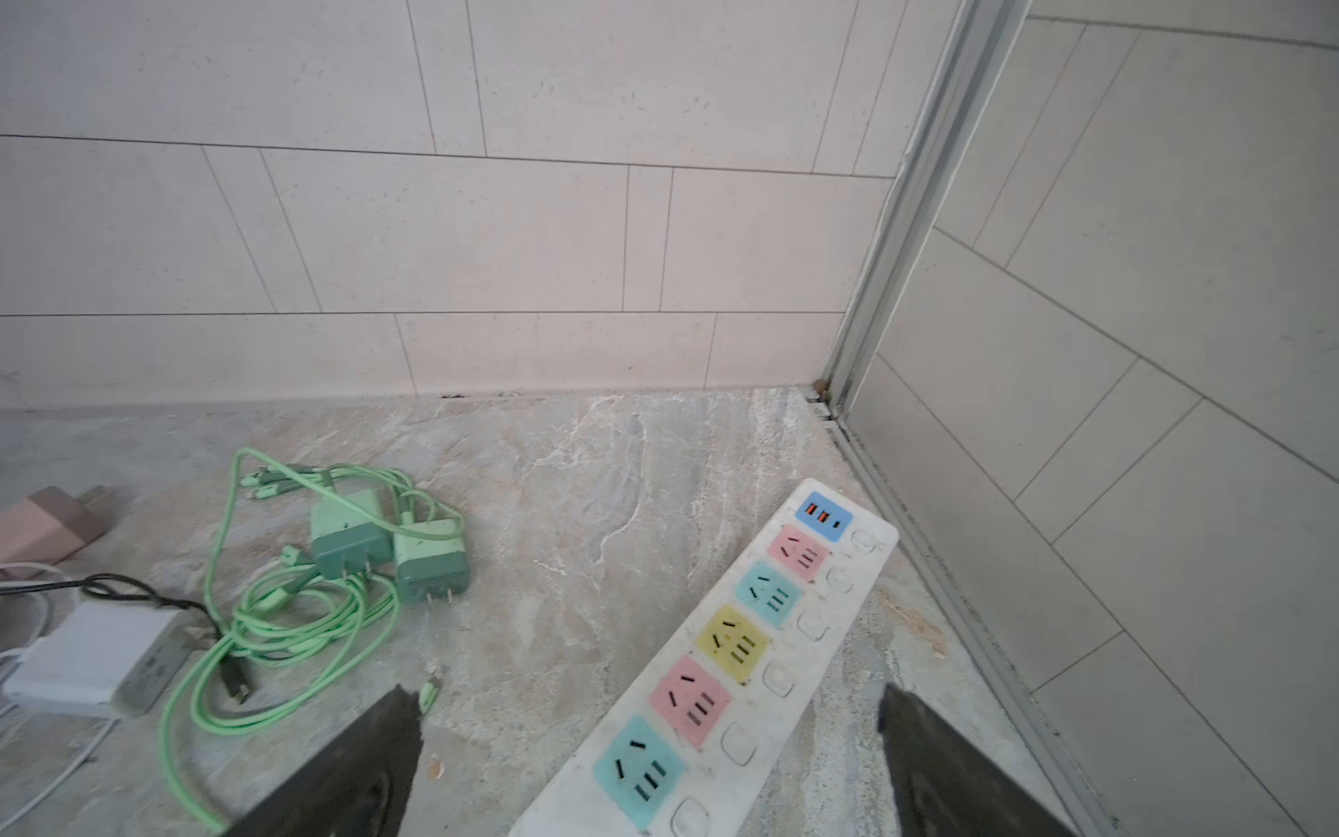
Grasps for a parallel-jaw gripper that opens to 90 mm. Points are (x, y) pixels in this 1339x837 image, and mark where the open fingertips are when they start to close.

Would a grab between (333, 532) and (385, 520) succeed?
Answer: No

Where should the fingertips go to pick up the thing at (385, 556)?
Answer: [[280, 561], [420, 513]]

